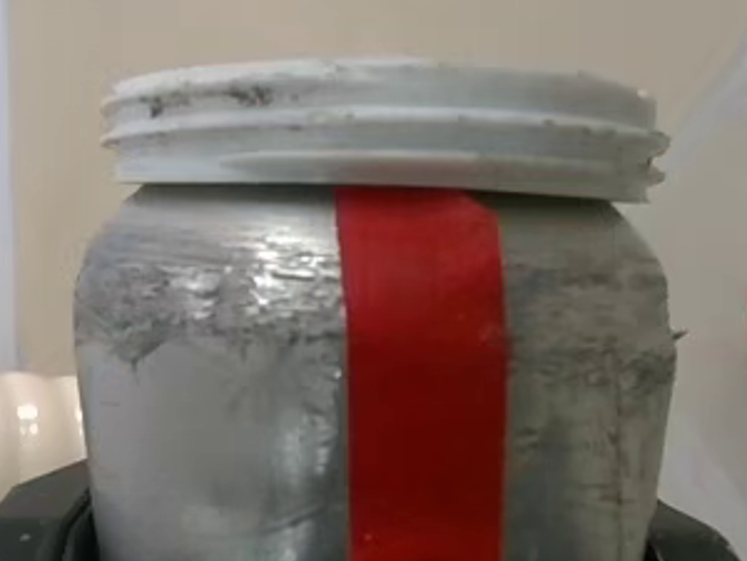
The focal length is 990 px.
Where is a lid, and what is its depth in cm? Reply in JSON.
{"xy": [389, 120], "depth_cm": 6.2}
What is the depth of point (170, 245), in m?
0.07
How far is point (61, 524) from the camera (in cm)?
7.8
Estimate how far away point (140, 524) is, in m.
0.07
